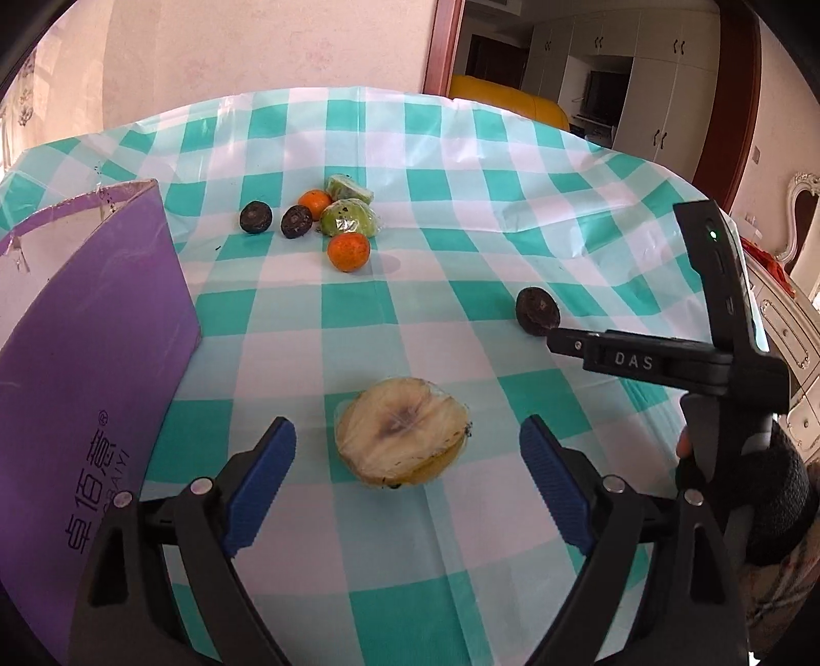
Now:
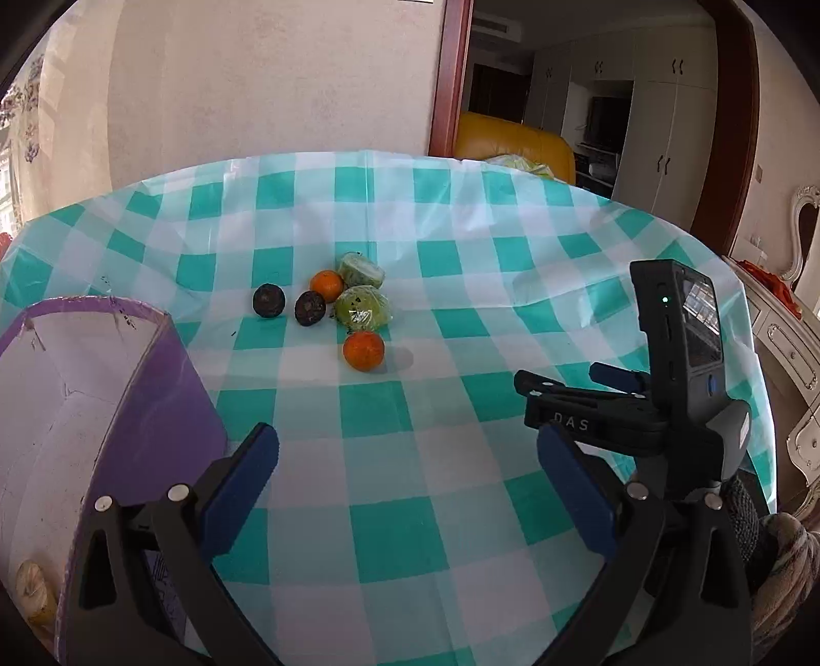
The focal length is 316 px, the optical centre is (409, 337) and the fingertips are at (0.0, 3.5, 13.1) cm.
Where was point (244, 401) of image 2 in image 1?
[223, 301]
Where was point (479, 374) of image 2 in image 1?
[468, 281]
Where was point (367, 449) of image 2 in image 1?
[348, 337]
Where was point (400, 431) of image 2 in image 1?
[383, 323]
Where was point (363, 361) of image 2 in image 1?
[347, 258]
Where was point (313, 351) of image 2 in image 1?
[297, 258]
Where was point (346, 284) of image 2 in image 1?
[333, 200]
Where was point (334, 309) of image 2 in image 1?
[321, 223]
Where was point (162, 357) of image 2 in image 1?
[146, 210]
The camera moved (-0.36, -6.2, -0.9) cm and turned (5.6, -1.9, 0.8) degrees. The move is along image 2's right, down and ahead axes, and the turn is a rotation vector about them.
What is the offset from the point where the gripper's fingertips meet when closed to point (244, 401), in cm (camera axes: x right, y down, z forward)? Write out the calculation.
Same point in image 1: (223, 301)
Lens distortion: too large to triangulate
Depth by eye ≈ 24.9 cm
Right of the camera ≈ -14.6 cm
Down from the camera ≈ 5.7 cm
Offset = (right, down, depth) - fingertips = (-14.6, 5.7, 24.9) - (0.0, 3.5, 13.1) = (-14.6, 2.2, 11.8) cm
Between the fingers? no
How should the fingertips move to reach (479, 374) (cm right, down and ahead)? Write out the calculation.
Same point in image 1: (468, 281)
Lens distortion: small
Corrected for the turn = (468, 281) rotated by (-5.6, 1.9, -0.8) degrees = (478, 311)
Parallax in y = 311 - 374 = -63 px
Pixels from centre = 311 - 337 = -26 px
Depth = (focal length · move down - pixels from centre · move ahead) / parallax = (316 · (-6.2) - (-26) · (-0.9)) / (-63) = (-1959.2 - 23.4) / (-63) = -1982.6 / (-63) = 31.5 cm
Right of the camera ≈ 7.1 cm
Down from the camera ≈ 3.8 cm
Offset = (right, down, depth) - fingertips = (7.1, 3.8, 31.5) - (0.0, 3.5, 13.1) = (7.1, 0.3, 18.4) cm
Between the fingers? no
